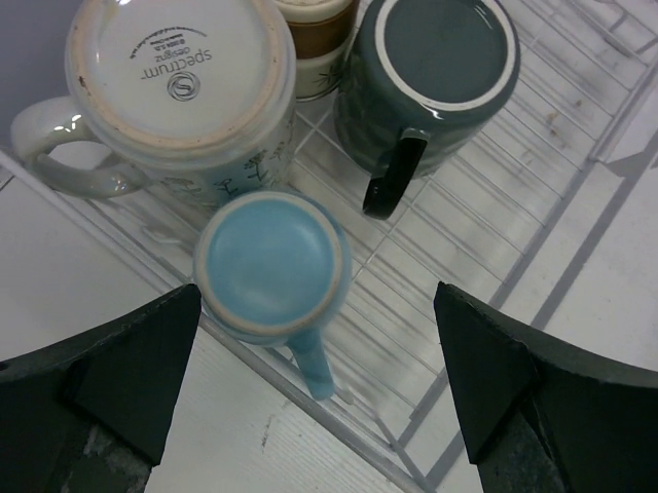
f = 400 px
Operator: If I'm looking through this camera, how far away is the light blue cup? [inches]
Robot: 6.3 in.
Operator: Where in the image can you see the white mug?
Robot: (175, 87)
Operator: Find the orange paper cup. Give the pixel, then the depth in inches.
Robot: Not in view.
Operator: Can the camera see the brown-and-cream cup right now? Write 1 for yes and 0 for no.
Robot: 1
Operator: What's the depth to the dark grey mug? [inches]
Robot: 7.6 in.
